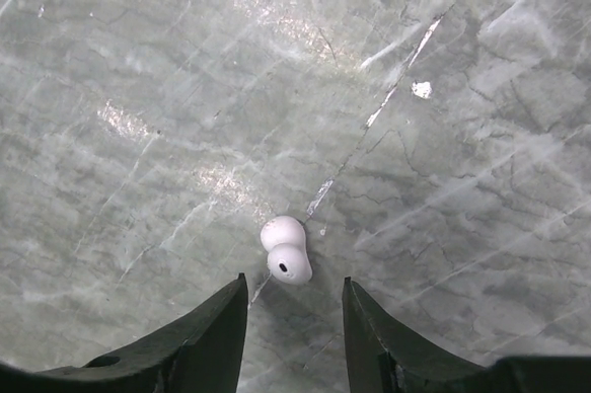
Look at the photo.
What's the distance from the claw tips to the white earbud, in mm? Number only.
22

